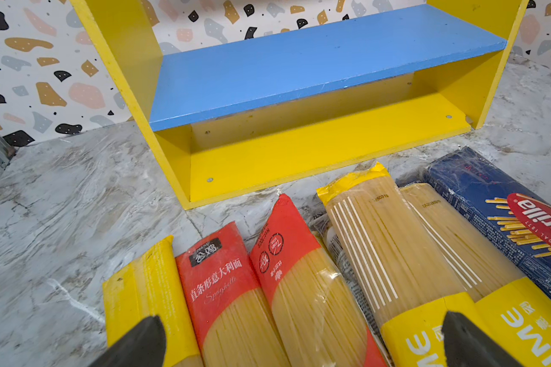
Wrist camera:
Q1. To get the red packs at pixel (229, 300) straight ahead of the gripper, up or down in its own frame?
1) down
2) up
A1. 1) down

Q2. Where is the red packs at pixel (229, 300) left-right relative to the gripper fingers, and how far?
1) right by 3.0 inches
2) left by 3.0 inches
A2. 2) left by 3.0 inches

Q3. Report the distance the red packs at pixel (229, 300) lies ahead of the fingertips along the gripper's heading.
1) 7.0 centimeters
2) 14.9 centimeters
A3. 2) 14.9 centimeters

